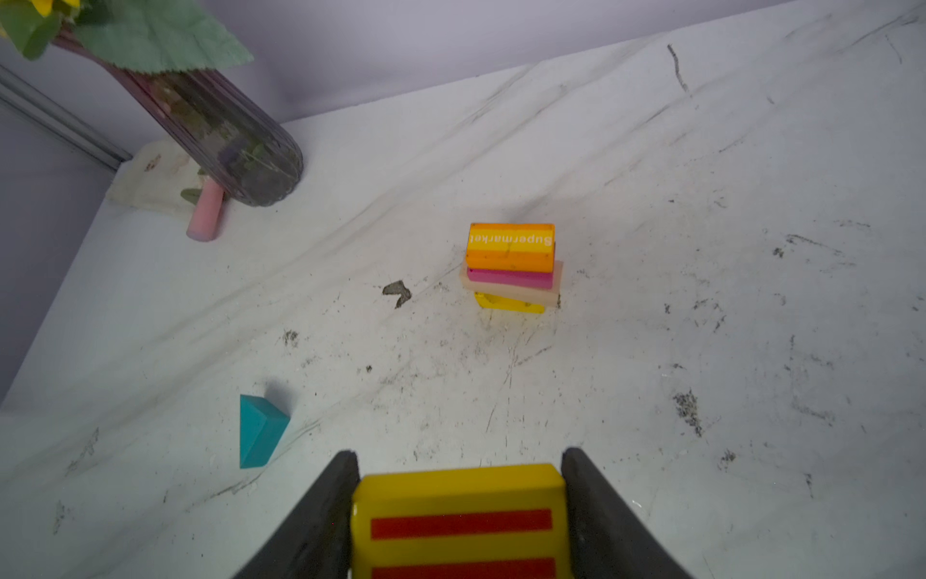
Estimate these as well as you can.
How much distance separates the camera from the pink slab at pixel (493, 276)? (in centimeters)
23.0 centimeters

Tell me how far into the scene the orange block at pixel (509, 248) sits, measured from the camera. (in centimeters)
21.6 centimeters

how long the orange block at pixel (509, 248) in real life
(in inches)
2.3 inches

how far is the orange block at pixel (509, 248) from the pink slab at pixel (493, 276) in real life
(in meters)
0.024 meters

